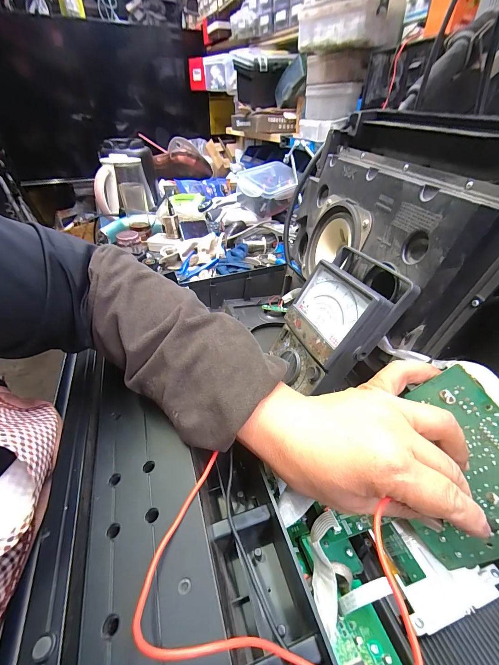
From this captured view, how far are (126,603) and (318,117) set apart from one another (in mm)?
961

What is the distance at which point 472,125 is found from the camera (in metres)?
0.32

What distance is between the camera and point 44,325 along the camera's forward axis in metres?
0.25

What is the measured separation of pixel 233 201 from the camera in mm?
964

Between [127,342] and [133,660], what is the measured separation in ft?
0.67

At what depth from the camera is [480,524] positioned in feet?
0.56

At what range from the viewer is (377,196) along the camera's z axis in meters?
0.35

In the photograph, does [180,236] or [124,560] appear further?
[180,236]

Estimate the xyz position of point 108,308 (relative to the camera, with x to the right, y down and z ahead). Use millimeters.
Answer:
(-122, -19, 256)

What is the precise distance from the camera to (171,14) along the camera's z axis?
1.97 metres

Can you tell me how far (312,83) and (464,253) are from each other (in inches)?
29.96

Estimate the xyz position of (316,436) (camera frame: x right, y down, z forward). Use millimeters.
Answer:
(47, 74, 195)

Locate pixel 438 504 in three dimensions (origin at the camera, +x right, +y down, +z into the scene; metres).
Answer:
(0.112, 0.103, 0.162)

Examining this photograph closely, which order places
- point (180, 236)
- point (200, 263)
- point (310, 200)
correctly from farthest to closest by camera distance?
point (180, 236)
point (200, 263)
point (310, 200)

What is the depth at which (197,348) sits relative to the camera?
0.781 feet

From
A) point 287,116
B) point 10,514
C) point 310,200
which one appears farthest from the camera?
point 287,116

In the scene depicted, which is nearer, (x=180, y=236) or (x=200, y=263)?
(x=200, y=263)

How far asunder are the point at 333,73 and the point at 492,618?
3.155 feet

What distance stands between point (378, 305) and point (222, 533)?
0.24m

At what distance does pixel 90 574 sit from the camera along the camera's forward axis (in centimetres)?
17.7

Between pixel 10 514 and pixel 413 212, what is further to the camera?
pixel 413 212

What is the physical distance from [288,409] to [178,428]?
0.09 meters

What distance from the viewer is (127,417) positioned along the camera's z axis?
28.0cm
